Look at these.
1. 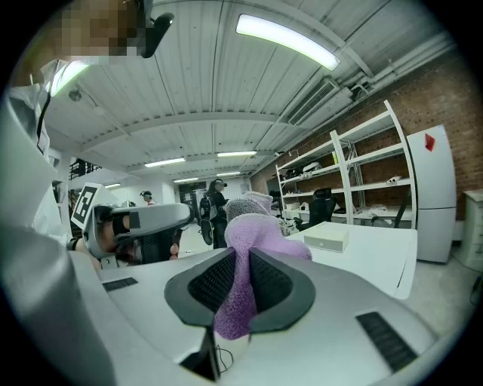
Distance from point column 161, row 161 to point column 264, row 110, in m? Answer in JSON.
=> {"answer_m": 3.10}
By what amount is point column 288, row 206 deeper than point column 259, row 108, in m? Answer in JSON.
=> {"answer_m": 1.15}
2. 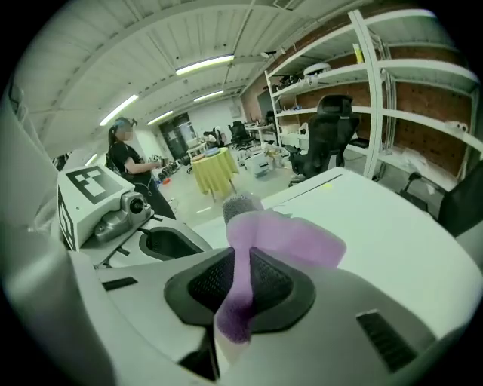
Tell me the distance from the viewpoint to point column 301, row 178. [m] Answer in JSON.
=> {"answer_m": 1.74}
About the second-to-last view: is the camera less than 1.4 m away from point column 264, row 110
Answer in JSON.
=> {"answer": false}
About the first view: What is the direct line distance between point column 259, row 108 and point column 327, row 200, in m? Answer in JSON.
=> {"answer_m": 2.20}
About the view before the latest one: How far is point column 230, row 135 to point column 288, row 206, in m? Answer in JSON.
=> {"answer_m": 2.67}
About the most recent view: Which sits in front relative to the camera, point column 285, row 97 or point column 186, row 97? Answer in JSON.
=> {"answer": "point column 285, row 97"}
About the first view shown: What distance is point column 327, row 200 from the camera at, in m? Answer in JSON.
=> {"answer_m": 1.44}
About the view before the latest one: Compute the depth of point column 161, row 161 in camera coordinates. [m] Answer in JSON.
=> {"answer_m": 2.88}
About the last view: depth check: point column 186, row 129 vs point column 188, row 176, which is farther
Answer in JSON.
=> {"answer": "point column 186, row 129"}
